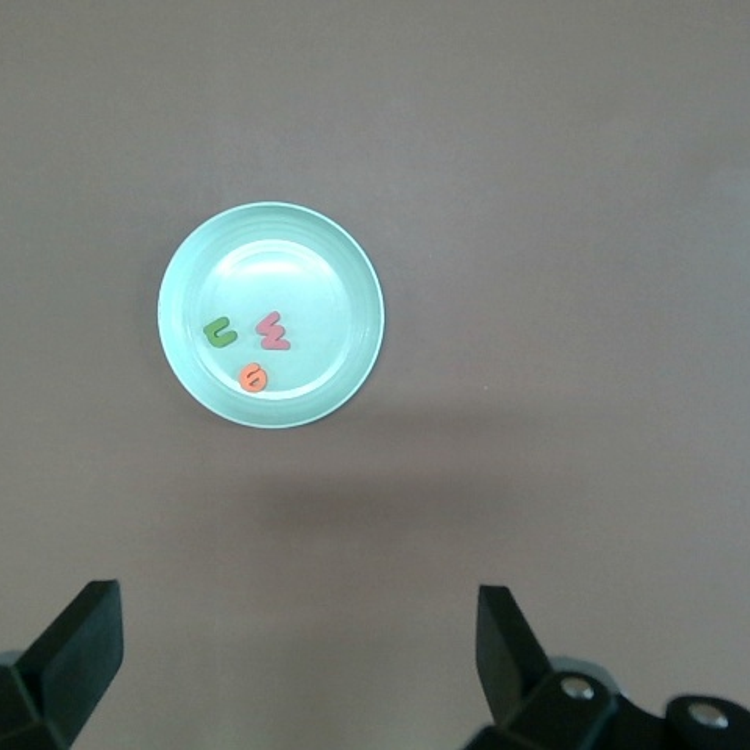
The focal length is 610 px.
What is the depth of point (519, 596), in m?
0.59
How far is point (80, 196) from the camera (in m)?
0.54
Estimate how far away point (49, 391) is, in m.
0.56
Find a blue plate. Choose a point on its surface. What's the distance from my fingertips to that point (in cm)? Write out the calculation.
Where the fingertips would meet: at (304, 597), depth ≈ 16.4 cm
Blue plate: at (269, 311), depth ≈ 55.1 cm
Forward = object depth - fingertip depth = 55.1 - 16.4 = 38.7 cm
Right of the fingertips ≈ -5.7 cm
Down from the fingertips ≈ -12.0 cm
Straight-line distance = sqrt(forward^2 + right^2 + down^2) = sqrt(38.7^2 + (-5.7)^2 + (-12.0)^2) = 40.9 cm
